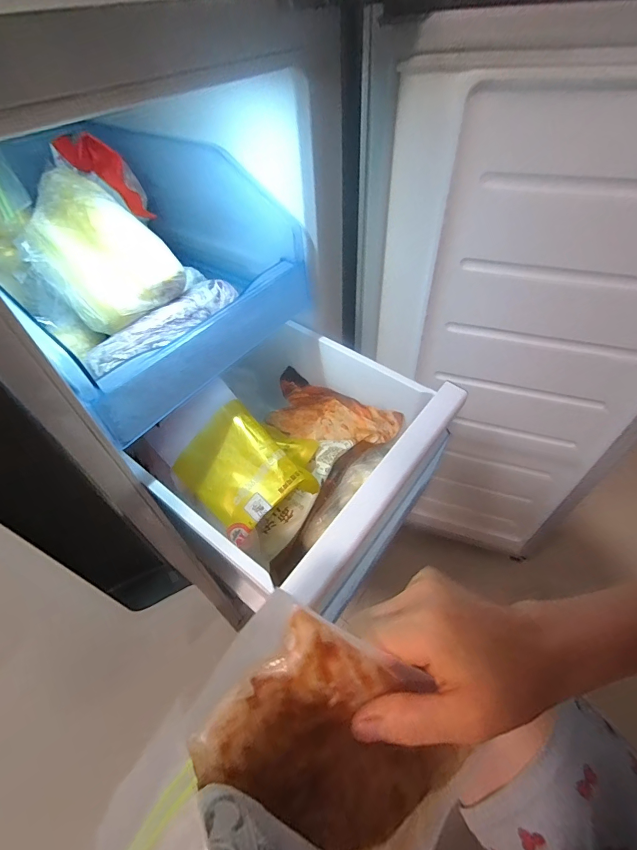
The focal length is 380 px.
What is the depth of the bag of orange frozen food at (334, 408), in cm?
52.4
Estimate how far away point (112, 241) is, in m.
0.34
